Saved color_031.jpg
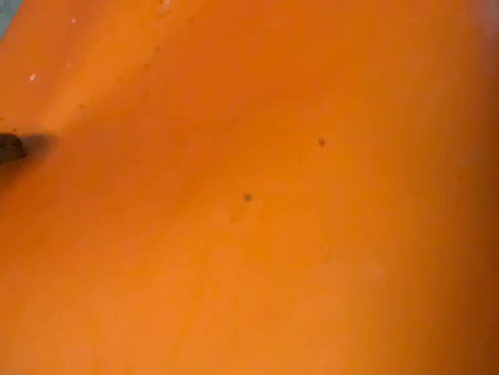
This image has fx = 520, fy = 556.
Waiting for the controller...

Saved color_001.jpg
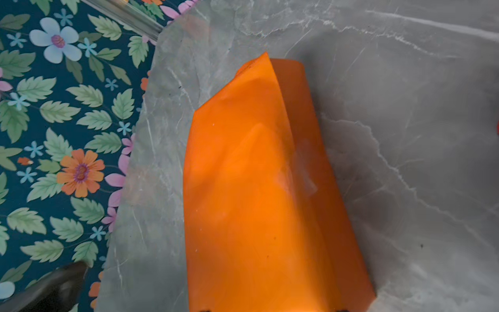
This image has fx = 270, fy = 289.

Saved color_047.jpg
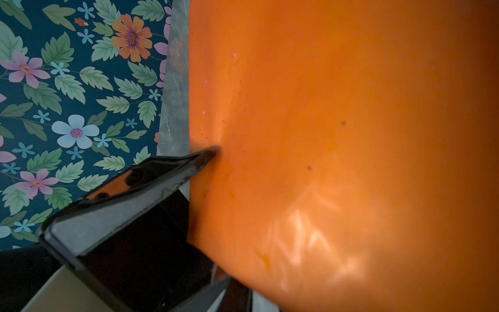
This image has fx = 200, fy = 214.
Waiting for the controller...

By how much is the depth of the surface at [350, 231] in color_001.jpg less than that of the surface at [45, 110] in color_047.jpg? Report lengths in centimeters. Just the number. 30.8
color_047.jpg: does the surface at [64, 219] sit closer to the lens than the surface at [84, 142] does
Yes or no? Yes
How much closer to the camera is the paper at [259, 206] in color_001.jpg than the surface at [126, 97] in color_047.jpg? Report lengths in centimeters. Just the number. 39.2
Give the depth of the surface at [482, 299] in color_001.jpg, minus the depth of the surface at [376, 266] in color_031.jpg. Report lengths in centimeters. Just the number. 7.8
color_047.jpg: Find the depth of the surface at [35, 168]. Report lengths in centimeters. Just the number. 54.6
